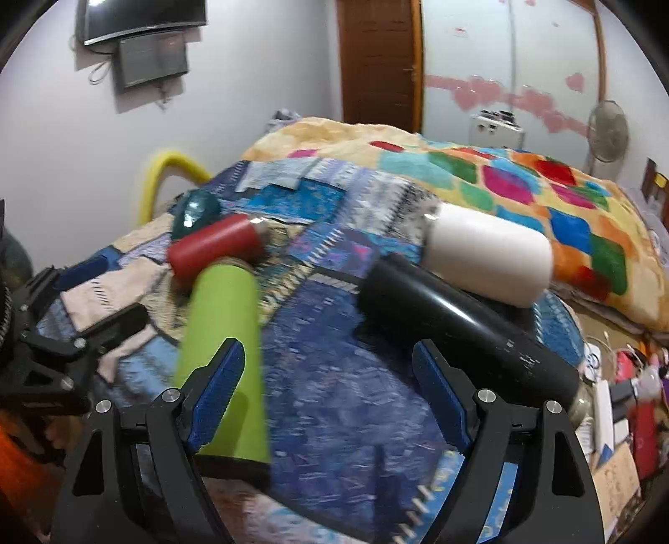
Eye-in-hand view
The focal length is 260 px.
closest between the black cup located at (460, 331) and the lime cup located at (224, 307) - The black cup.
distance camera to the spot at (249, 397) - 128 mm.
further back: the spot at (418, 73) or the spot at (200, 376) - The spot at (418, 73).
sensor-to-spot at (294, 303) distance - 252 mm.
